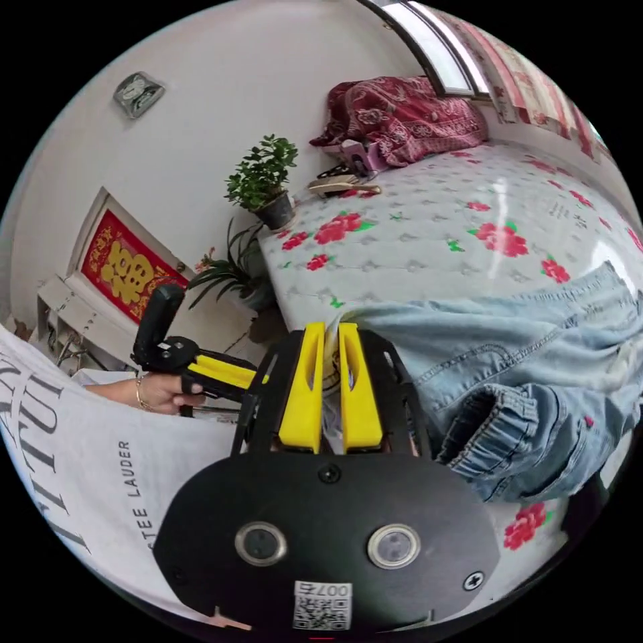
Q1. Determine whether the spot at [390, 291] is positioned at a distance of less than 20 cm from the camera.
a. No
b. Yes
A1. a.

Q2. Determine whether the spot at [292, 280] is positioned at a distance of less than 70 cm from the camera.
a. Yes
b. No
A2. a.

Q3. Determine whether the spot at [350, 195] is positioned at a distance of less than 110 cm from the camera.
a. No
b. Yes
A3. b.

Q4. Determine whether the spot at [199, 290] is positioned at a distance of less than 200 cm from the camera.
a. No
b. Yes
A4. b.

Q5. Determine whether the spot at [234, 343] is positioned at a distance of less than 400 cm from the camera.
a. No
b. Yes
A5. b.

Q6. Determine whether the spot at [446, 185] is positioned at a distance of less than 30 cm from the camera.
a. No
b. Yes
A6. a.

